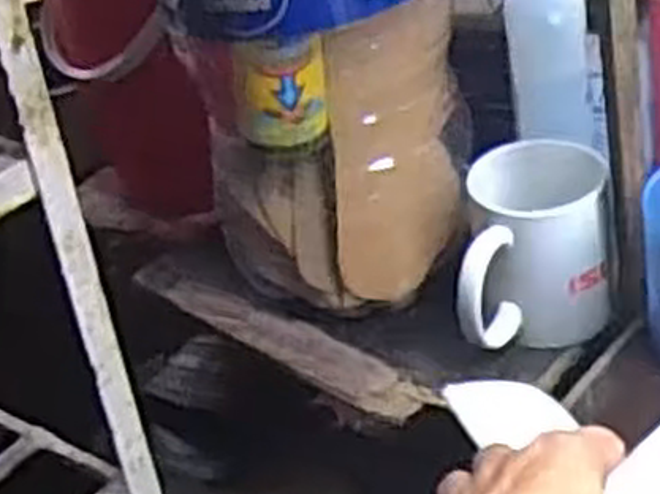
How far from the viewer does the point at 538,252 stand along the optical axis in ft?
2.242

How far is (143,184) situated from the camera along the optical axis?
3.105 feet

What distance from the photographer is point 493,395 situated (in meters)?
0.610

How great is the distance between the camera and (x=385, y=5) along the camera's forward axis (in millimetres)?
676

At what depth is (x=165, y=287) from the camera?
79.8 centimetres

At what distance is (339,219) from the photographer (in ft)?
2.382

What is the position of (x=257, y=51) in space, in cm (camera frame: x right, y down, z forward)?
(-3.9, -10.6, 65.3)

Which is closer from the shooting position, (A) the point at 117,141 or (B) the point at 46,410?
(A) the point at 117,141

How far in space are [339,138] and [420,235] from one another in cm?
8.2

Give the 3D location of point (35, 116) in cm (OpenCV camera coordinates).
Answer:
(-14.0, -6.2, 58.2)

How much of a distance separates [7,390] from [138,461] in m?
0.450

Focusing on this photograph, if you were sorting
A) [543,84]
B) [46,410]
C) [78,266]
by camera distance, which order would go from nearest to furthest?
[78,266] → [543,84] → [46,410]

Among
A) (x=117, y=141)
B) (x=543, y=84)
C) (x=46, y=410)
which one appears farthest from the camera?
(x=46, y=410)

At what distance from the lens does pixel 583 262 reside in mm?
677

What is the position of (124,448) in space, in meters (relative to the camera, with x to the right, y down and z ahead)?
(-0.113, 0.111, 0.686)

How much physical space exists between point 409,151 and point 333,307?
4.15 inches

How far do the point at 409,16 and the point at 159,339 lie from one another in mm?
372

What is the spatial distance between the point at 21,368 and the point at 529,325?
57.7 cm

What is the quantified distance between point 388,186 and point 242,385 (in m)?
0.203

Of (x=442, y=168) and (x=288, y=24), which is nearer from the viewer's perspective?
(x=288, y=24)

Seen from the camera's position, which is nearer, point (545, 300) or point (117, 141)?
point (545, 300)

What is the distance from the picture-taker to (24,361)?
1114mm

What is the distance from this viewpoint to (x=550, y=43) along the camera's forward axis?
2.294 feet
